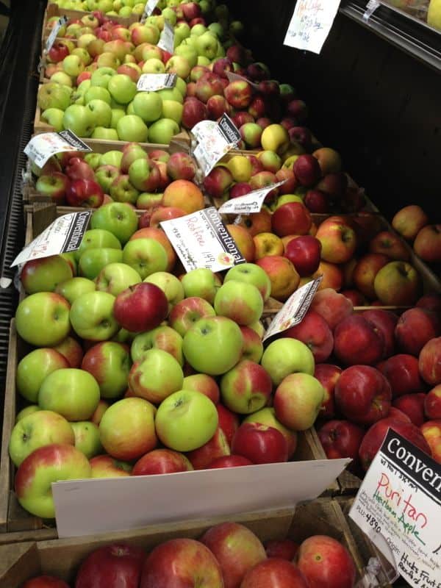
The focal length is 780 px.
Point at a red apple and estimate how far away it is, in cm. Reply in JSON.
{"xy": [363, 395], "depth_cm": 92.3}
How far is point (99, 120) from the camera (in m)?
1.45
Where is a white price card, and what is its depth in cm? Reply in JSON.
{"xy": [203, 241], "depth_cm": 111.1}
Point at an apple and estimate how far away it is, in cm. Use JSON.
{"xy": [48, 474], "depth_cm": 77.5}
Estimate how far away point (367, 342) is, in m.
0.99
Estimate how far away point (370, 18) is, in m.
0.99
